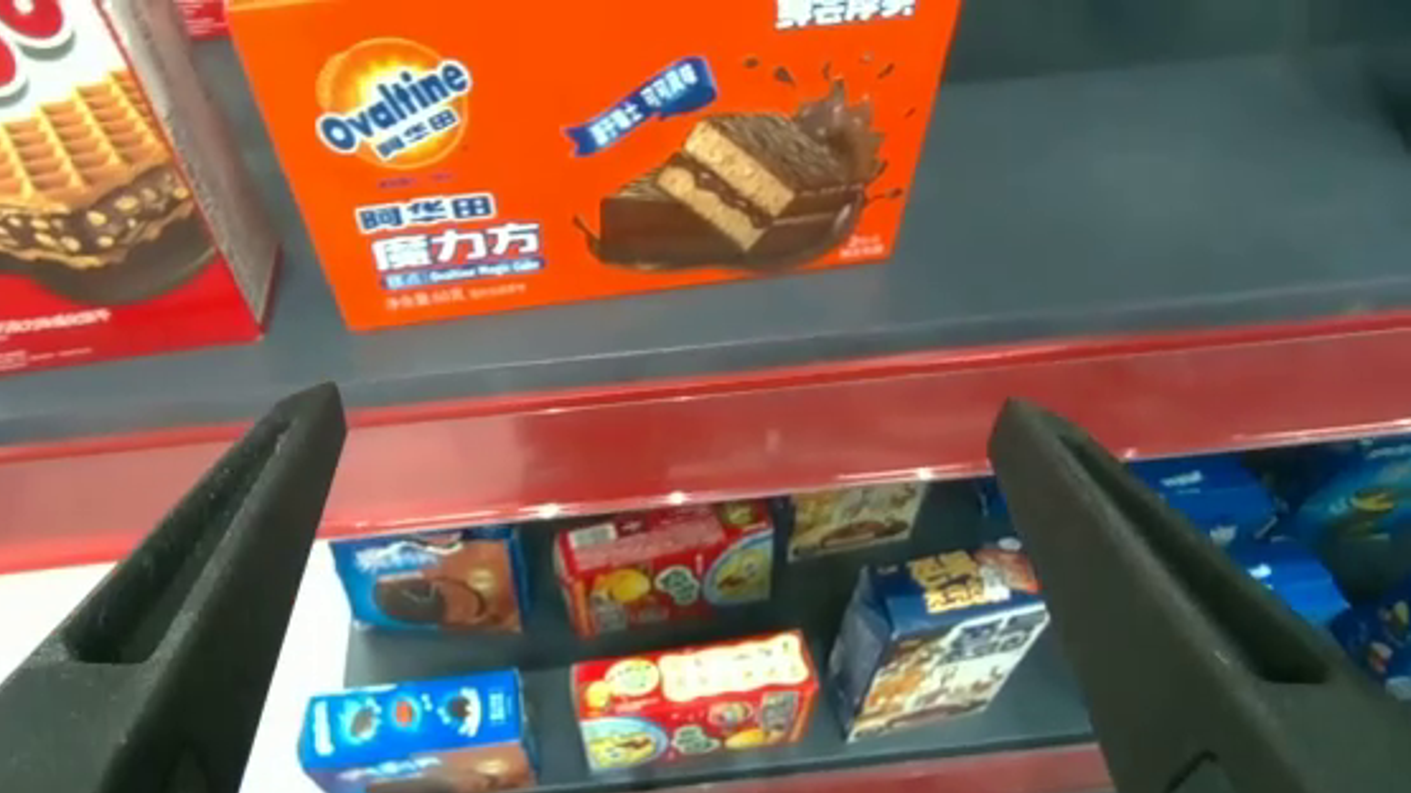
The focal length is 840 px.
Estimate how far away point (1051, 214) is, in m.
0.281
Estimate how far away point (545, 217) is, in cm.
23.7
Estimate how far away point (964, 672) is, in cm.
51.2
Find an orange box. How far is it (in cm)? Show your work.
Pixel: (601, 153)
Endpoints: (283, 165), (916, 165)
Span in pixels = 916 − 283 = 633 px
Actual span ≈ 17.5 cm
Depth = focal length × actual span / span in pixels = 840 × 17.5 / 633 = 23.2 cm
